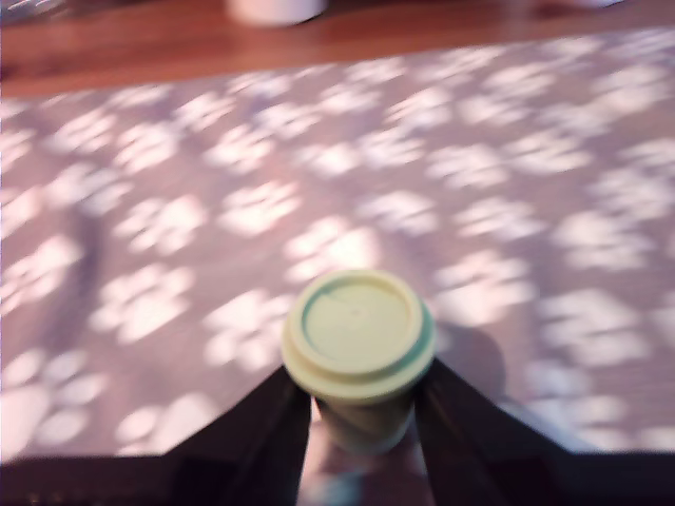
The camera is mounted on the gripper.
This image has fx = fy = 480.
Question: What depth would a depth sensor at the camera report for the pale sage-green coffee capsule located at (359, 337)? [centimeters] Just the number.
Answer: 10.1

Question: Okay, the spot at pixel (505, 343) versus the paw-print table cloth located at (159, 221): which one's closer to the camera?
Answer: spot at pixel (505, 343)

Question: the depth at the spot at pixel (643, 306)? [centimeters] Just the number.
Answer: 17.4

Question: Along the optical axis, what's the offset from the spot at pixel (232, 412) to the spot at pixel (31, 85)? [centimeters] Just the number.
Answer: 20.3

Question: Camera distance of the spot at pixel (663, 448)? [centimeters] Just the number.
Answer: 13.8

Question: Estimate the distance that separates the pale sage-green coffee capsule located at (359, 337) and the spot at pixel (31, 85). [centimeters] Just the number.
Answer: 30.2

